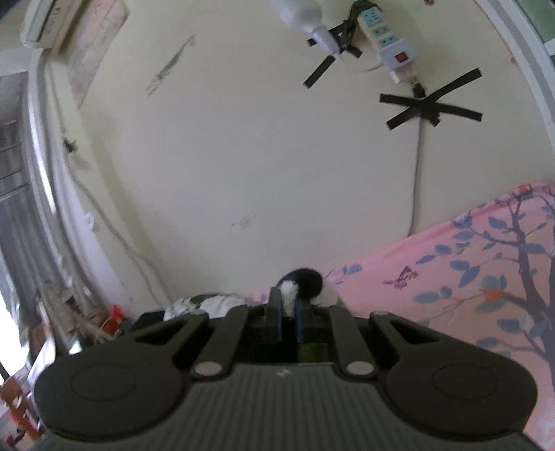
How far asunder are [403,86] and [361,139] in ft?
0.431

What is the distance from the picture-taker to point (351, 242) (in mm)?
534

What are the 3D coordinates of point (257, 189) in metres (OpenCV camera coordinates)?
(-0.068, -0.096, 0.585)

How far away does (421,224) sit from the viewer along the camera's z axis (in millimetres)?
450

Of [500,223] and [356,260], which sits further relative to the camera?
[356,260]

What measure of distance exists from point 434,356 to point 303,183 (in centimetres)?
49.0

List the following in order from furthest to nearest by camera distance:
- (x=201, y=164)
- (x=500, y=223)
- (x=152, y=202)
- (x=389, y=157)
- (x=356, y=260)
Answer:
(x=152, y=202) > (x=201, y=164) > (x=356, y=260) > (x=389, y=157) > (x=500, y=223)

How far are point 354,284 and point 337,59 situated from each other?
0.431 metres

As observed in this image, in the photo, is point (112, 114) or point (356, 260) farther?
point (112, 114)

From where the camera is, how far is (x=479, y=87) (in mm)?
303

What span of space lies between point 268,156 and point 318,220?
175 mm

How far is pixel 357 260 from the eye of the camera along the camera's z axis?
1.781ft

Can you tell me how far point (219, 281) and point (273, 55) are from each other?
632mm

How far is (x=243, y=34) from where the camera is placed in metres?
0.444

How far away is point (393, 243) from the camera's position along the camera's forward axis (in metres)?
0.491

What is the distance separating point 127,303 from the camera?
85.4cm

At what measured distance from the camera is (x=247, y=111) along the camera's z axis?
1.694 ft

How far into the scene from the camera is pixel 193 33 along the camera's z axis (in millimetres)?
481

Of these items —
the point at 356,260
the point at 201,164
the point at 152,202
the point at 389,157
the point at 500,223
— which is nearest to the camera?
the point at 500,223

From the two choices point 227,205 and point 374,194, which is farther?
point 227,205

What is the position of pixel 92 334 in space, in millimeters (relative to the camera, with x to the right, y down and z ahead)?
(-745, 392, 722)

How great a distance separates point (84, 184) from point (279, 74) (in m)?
0.867

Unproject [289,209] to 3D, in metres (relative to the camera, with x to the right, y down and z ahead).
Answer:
(0.007, -0.050, 0.568)
